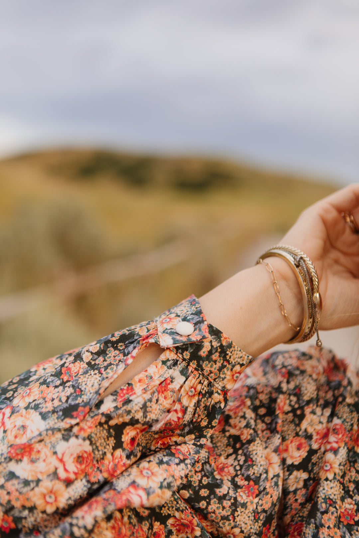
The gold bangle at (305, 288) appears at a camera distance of 28cm.
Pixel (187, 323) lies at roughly 25cm from the camera.
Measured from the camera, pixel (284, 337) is 29cm away.
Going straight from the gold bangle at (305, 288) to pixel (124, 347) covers 12cm.
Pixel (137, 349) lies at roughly 25cm from the camera.
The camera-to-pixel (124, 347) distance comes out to 25cm.
